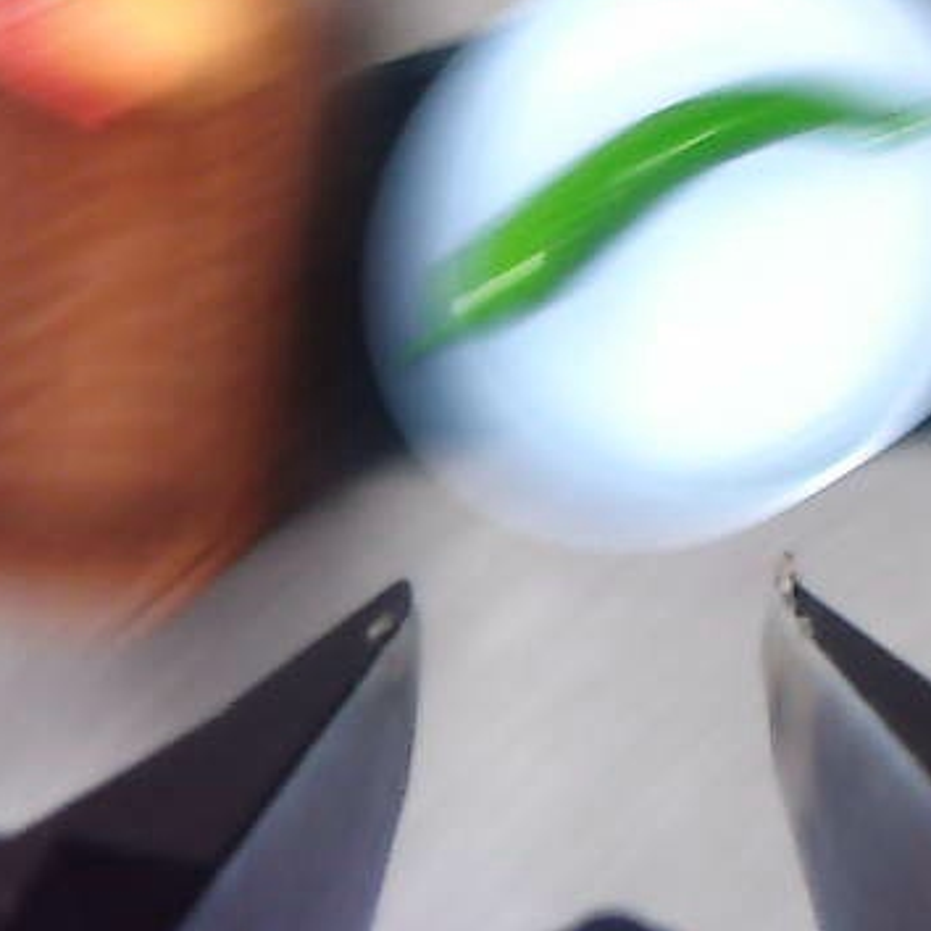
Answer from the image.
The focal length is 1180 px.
In this image, the plate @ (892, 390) sits on the gripper's right.
